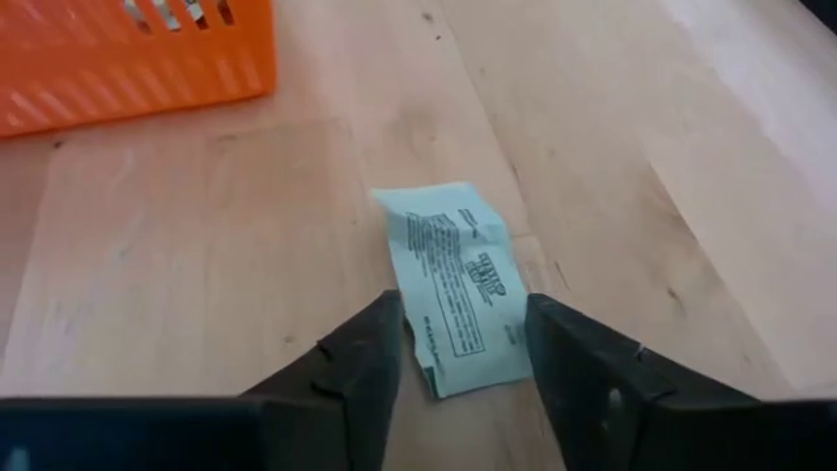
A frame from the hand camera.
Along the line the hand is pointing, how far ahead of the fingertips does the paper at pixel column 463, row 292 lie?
The paper at pixel column 463, row 292 is 1.1 cm ahead.
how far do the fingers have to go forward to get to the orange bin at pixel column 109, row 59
Approx. 4.9 cm.
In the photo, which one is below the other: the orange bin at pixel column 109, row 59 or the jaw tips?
The jaw tips appear below the orange bin at pixel column 109, row 59 in the photo.
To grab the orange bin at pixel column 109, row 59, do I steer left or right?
Hmm, left.
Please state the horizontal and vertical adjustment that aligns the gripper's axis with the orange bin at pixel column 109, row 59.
Move 11.0 cm left and 6.2 cm up.
